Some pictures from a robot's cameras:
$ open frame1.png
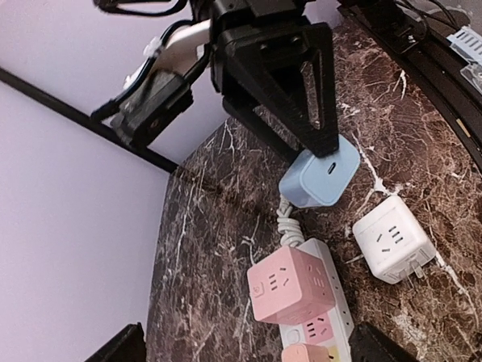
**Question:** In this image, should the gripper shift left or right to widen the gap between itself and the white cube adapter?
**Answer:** Left.

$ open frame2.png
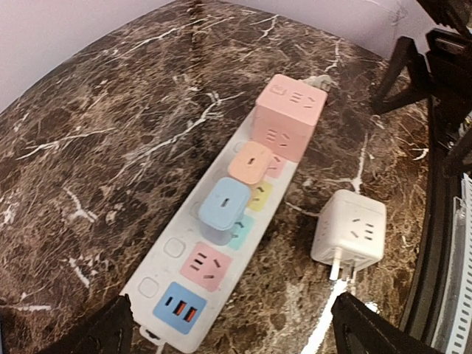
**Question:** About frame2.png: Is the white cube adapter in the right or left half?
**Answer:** Right.

